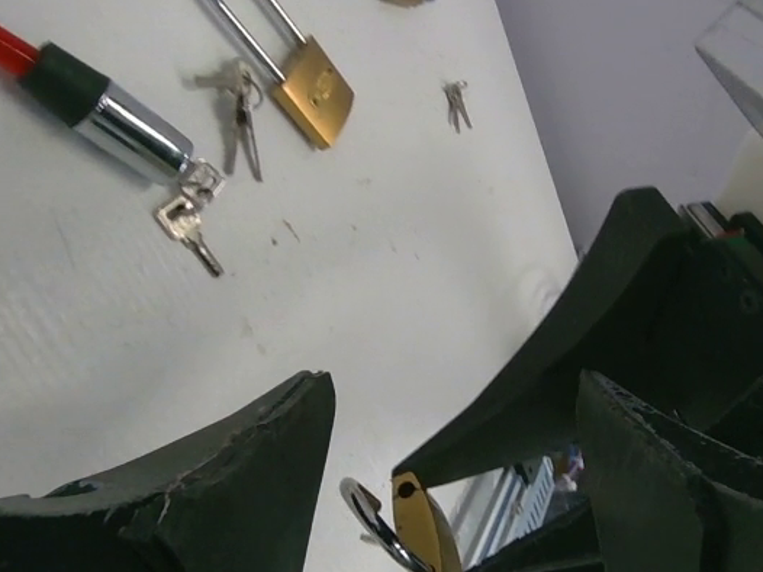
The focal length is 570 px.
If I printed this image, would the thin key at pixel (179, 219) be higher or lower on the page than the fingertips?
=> higher
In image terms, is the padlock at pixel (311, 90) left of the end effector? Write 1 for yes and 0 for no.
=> 1
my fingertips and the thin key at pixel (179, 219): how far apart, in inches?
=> 6.9 inches
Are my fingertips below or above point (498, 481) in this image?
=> above
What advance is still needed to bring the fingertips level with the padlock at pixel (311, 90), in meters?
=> 0.231 meters
